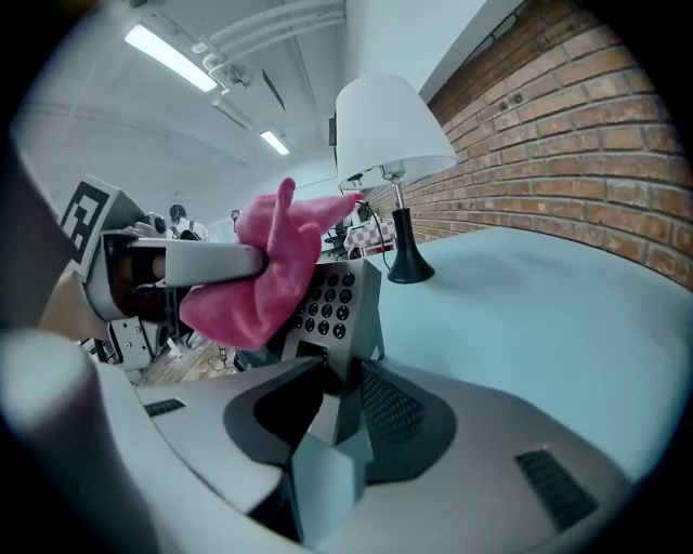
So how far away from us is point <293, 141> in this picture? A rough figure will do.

about 3106 millimeters

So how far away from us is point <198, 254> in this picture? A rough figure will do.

about 90 millimeters

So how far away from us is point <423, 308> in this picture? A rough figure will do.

about 220 millimeters

